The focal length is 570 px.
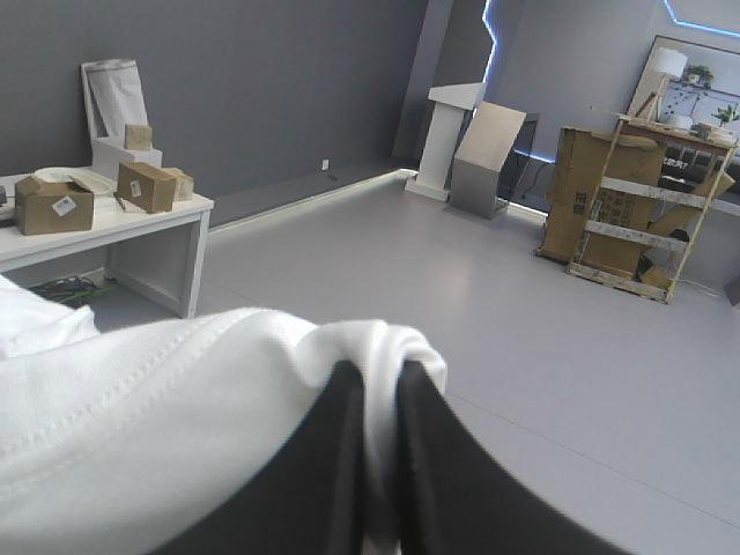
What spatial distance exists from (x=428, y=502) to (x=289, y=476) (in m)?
0.019

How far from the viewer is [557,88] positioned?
5.691 metres

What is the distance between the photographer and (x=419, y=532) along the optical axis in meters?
0.067

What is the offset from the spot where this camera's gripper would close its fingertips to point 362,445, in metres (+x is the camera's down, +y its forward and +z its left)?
(0.001, -0.024, 0.002)

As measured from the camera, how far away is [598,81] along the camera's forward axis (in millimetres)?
5465

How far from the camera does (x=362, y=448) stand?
0.322 feet

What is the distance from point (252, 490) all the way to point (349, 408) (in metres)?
0.026

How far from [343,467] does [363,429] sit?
0.067 feet

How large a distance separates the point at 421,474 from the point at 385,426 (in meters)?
0.028

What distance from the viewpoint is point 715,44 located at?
15.866 ft

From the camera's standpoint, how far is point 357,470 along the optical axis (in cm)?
8.9

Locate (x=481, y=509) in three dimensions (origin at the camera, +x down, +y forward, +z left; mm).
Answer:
(31, 68, -13)

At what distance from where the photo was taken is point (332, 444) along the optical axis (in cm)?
8.5

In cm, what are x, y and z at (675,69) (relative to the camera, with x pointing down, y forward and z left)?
(-156.6, 499.9, -266.2)

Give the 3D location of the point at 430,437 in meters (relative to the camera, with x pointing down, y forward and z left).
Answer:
(0.028, 0.086, -0.009)

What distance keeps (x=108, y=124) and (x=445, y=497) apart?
9.272 ft

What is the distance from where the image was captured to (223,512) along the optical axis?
0.068 meters

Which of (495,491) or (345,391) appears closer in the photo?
(495,491)

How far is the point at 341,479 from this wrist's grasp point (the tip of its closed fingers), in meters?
0.046

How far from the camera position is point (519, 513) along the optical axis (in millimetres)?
67

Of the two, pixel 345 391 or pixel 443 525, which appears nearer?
pixel 443 525
